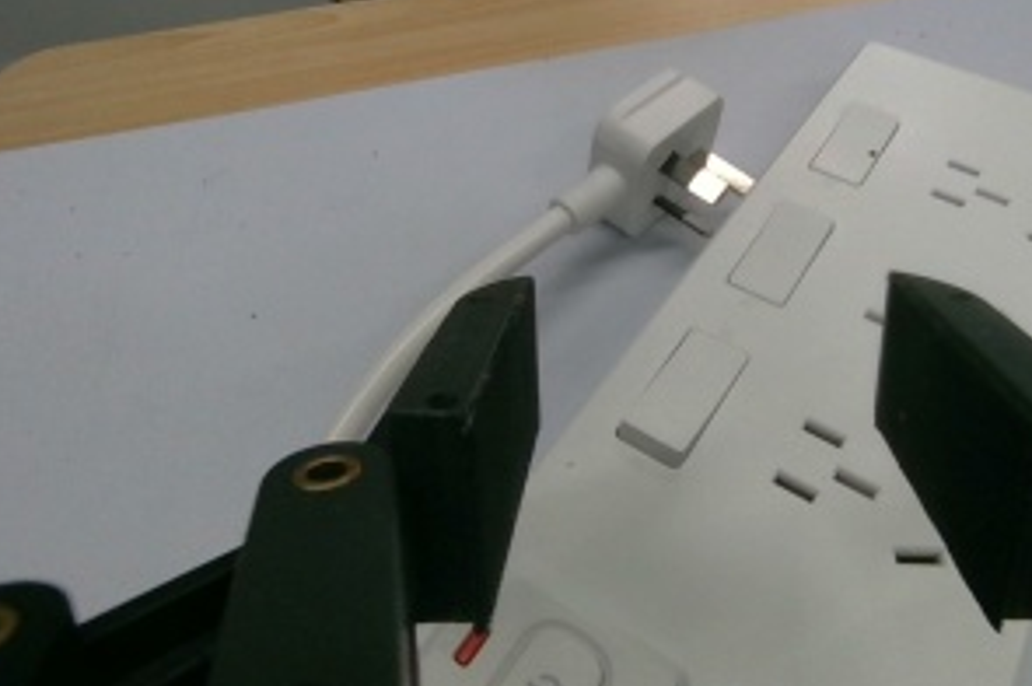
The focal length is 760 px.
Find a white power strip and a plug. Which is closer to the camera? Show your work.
White power strip: pixel (736, 579), depth ~ 12.6 cm
Plug: pixel (659, 166), depth ~ 19.2 cm
Depths: 12.6 < 19.2
Answer: white power strip
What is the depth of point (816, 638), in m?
0.12
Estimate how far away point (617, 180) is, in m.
0.19
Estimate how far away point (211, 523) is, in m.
0.16
